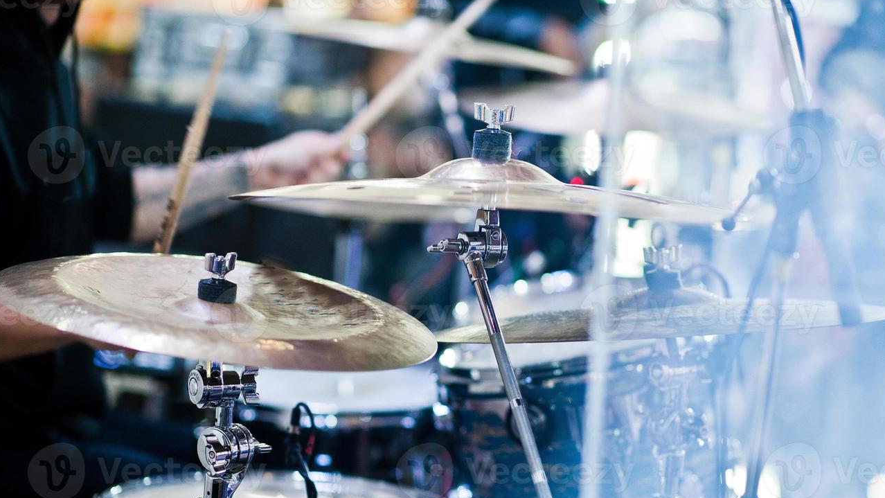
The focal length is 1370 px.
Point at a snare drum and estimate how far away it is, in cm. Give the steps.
Position in the image: (355, 415)
Endpoints: (247, 409), (433, 422)
Size in pixels = √((433 − 247)² + (422 − 409)²) = 186 px
Actual size ≈ 24.5 cm
Distance from the camera = focal length × actual size / size in pixels = 1370 × 24.5 / 186 = 180.5 cm
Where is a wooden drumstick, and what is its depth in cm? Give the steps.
Position in the image: (191, 149)
Endpoints: (161, 251), (226, 30)
Size in pixels = √((226 − 161)² + (251 − 30)²) = 230 px
Actual size ≈ 25.4 cm
Distance from the camera = focal length × actual size / size in pixels = 1370 × 25.4 / 230 = 151.3 cm
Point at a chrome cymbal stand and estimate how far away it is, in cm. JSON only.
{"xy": [476, 267], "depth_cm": 124.6}
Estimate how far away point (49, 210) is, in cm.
164.3
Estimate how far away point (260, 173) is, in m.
1.898
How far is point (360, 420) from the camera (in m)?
1.767
